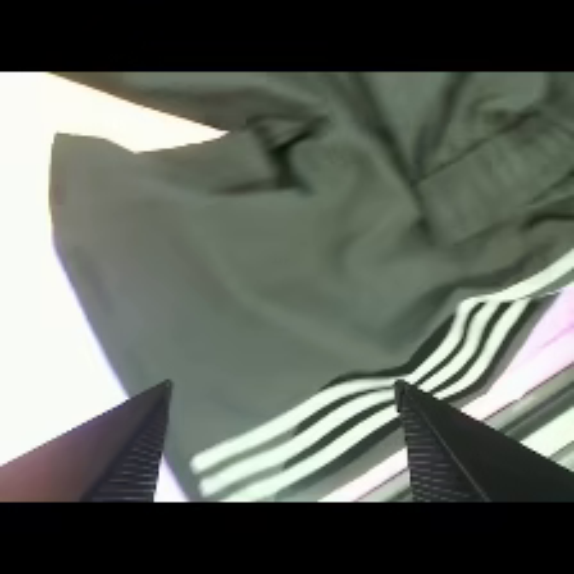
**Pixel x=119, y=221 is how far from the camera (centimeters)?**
~40.1 cm

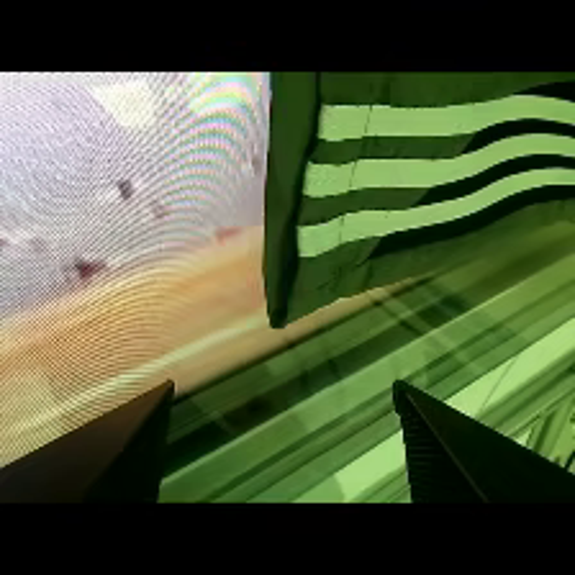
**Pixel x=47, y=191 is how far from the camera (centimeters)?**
~15.0 cm

